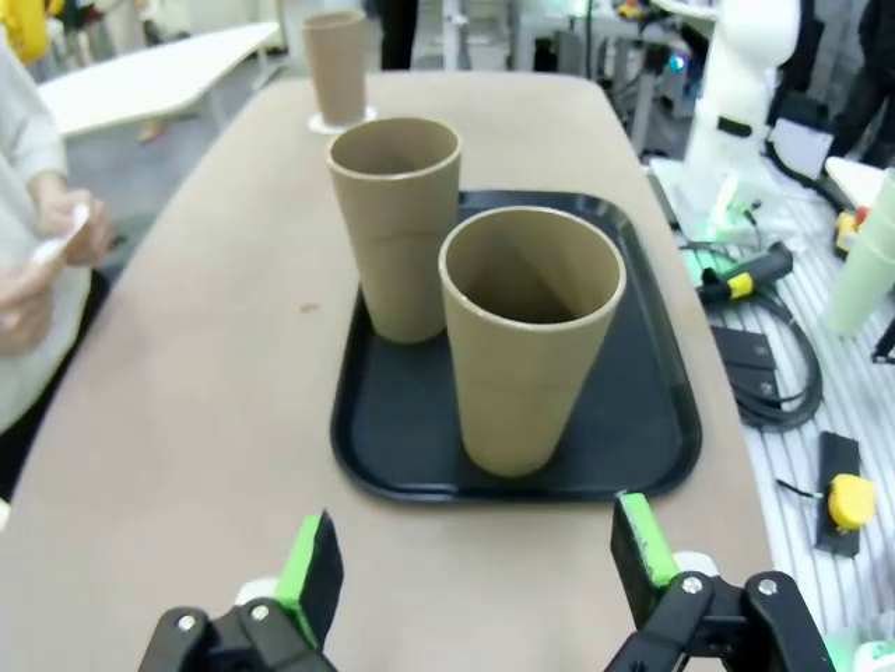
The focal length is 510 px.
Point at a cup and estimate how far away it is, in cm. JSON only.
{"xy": [533, 279], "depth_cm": 28.2}
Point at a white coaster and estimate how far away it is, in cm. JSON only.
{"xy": [315, 125], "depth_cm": 67.4}
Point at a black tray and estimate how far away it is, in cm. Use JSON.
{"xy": [632, 437], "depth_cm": 34.4}
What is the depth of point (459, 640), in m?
0.263
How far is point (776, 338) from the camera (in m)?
0.590
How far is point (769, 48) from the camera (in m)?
0.483
